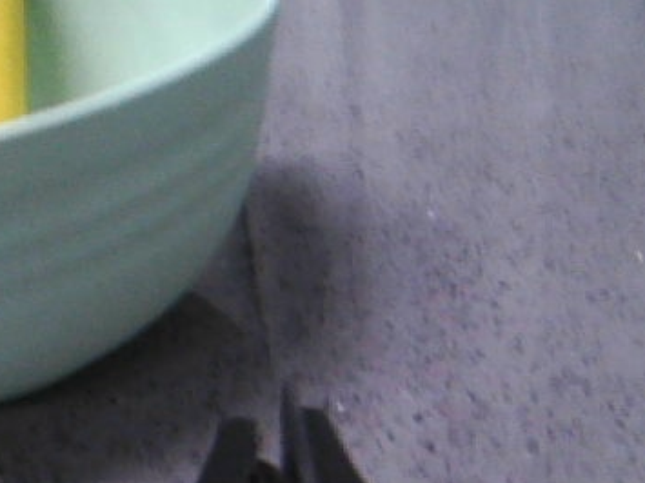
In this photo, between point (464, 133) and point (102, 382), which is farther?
point (464, 133)

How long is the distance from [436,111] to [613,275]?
15.3 centimetres

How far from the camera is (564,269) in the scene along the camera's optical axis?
28.8cm

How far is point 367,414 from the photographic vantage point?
0.234 m

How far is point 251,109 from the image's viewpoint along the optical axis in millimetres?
231

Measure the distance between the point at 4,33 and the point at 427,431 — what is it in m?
0.182

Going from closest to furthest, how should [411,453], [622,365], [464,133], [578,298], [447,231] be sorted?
[411,453]
[622,365]
[578,298]
[447,231]
[464,133]

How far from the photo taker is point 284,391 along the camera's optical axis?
0.236 m

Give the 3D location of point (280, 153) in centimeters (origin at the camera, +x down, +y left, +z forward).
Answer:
(-3.8, 1.8, 38.6)

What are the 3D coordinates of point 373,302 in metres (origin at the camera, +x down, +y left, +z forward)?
(0.019, -0.016, 0.279)

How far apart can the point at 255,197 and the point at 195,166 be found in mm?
143

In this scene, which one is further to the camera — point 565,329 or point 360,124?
point 360,124

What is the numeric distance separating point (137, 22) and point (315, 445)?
243 millimetres

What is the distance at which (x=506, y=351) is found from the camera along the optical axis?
25.3cm

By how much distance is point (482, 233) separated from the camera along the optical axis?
31.1 centimetres

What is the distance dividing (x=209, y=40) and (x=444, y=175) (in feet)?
0.368

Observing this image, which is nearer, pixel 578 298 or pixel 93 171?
pixel 93 171

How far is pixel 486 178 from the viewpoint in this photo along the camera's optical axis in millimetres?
348

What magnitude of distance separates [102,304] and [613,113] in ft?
0.862

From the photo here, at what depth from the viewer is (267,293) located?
0.288 metres

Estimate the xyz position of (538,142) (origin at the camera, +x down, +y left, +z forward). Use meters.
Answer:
(-0.041, -0.088, 0.374)

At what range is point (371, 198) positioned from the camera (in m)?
0.341

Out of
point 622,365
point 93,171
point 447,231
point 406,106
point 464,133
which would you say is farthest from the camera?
point 406,106
